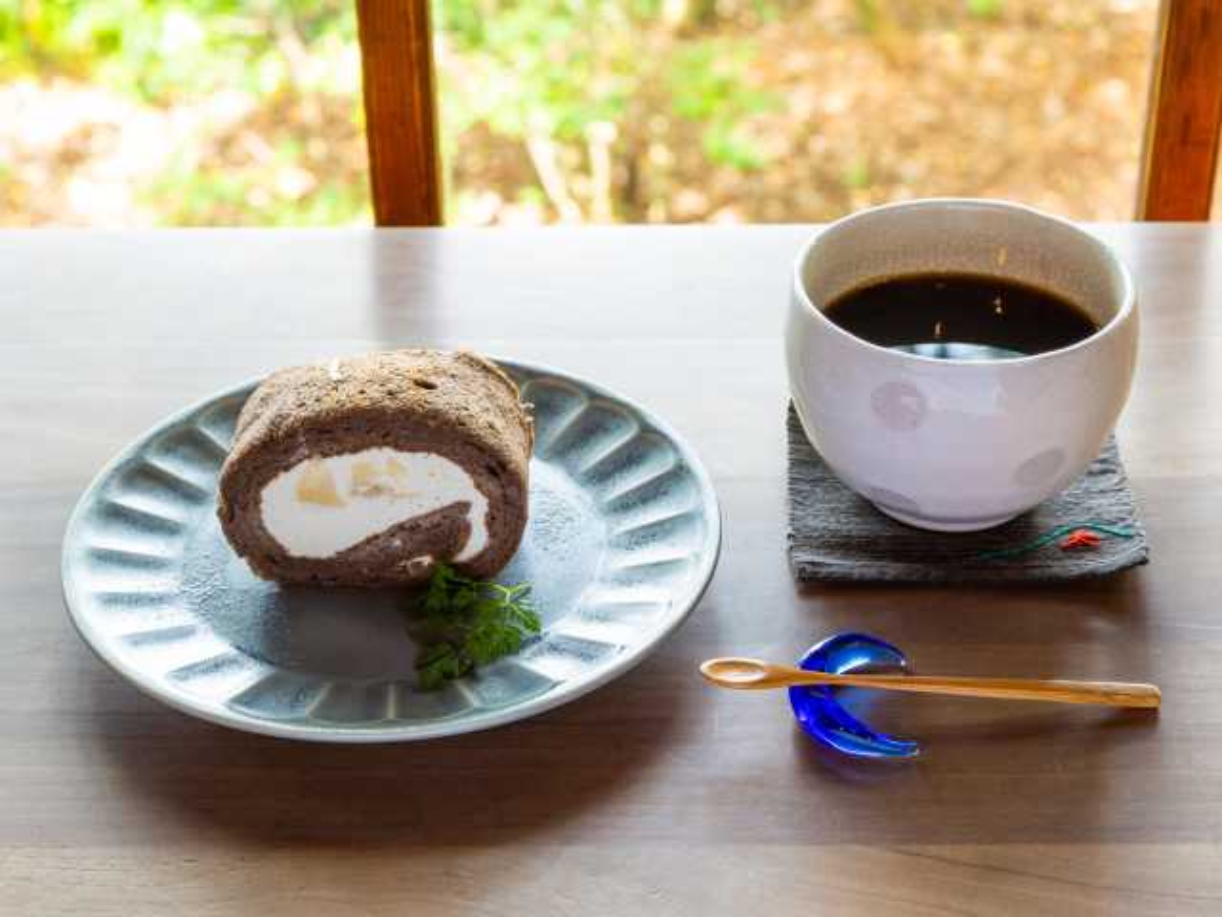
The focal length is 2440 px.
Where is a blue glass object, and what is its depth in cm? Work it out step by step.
Position in the image: (831, 711)
Opposite edges: (837, 635), (860, 757)
Span in pixels = sqrt((860 - 837)**2 + (757 - 635)**2) = 124 px
True span ~ 3.4 cm
Depth = focal length * true span / span in pixels = 2440 * 3.4 / 124 = 66.9 cm
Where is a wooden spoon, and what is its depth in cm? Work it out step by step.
Position in the image: (930, 684)
Opposite edges: (701, 673), (1159, 696)
Span in pixels = sqrt((1159 - 701)**2 + (696 - 673)**2) = 459 px
True span ~ 12.4 cm
Depth = focal length * true span / span in pixels = 2440 * 12.4 / 459 = 65.9 cm
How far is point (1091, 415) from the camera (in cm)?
68.0
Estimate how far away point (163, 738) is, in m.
0.660
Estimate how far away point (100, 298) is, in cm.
86.9
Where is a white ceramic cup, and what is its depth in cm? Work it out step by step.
Position in the image: (953, 402)
Opposite edges: (789, 371), (1133, 360)
Span in pixels = sqrt((1133 - 789)**2 + (371 - 360)**2) = 344 px
True span ~ 9.7 cm
Depth = focal length * true span / span in pixels = 2440 * 9.7 / 344 = 68.8 cm
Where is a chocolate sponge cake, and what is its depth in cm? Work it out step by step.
Position in the image: (379, 469)
Opposite edges: (218, 499), (531, 442)
Span in pixels = sqrt((531 - 218)**2 + (499 - 442)**2) = 318 px
True span ~ 9.2 cm
Depth = focal length * true span / span in pixels = 2440 * 9.2 / 318 = 70.6 cm
